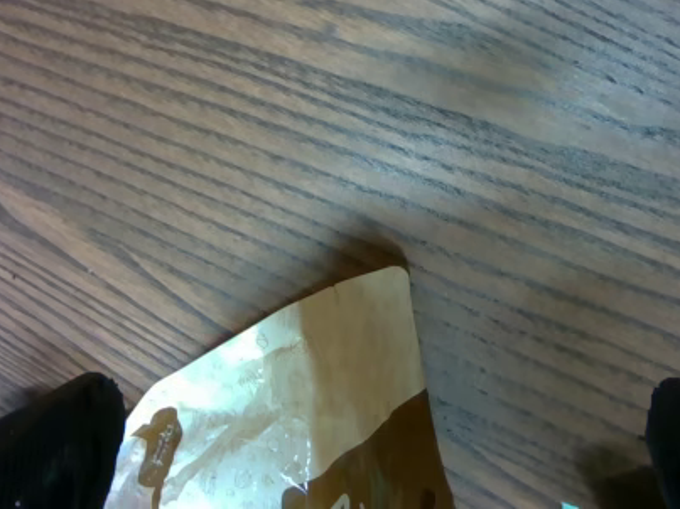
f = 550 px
How much do the fingers need to go left or right to get in line with the packet @ column 301, row 422? 22 mm left
how far do the fingers have to go forward to get to the packet @ column 301, row 422 31 mm
In the gripper's frame of reference, is the packet @ column 301, row 422 up or down from the jaws' axis, and how much? 37 mm down
